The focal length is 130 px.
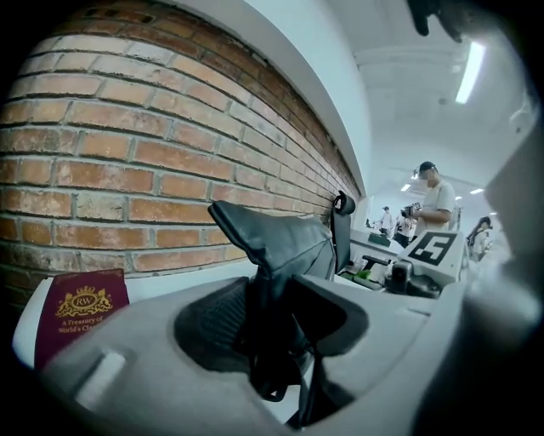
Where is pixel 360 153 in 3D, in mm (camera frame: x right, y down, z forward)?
(789, -544, 925)

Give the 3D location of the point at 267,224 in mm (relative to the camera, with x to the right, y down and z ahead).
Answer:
(-3, 7, 109)

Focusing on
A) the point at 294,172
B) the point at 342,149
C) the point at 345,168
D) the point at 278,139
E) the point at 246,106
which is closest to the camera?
the point at 246,106

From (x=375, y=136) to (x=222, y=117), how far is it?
305.1 centimetres

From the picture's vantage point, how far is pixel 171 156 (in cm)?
21.7

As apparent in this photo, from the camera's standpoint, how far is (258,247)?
9.2 centimetres

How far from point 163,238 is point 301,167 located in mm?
567

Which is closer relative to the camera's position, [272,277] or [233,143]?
[272,277]

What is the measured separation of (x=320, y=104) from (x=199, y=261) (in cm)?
73.6

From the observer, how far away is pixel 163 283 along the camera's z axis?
0.800ft

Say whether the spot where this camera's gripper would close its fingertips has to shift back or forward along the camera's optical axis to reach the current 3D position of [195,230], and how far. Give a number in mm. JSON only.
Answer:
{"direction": "forward", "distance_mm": 182}

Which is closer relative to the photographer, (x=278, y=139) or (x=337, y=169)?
(x=278, y=139)

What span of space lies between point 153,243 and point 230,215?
10.75 inches

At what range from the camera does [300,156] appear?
1.766ft

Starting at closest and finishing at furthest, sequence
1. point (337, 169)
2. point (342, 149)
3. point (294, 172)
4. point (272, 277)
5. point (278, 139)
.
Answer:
point (272, 277) < point (278, 139) < point (294, 172) < point (342, 149) < point (337, 169)

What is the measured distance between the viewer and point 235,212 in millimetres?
97

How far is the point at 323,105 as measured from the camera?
42.5cm

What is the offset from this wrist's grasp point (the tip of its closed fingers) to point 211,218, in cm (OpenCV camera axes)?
(-16.4, -4.6, 20.9)

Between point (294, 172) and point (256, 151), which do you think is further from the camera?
point (294, 172)

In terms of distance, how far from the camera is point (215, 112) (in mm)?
254

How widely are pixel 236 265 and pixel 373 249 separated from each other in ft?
4.04

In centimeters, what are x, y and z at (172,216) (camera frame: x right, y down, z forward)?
(-22.1, 0.2, 24.7)

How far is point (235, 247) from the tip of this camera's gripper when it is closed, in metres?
0.31

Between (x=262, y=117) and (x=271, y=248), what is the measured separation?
0.42 meters

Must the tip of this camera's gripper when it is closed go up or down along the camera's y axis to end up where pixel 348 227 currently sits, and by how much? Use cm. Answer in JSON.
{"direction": "down", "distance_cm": 5.4}

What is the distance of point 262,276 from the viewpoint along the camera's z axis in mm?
89

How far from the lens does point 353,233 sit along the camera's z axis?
1.48m
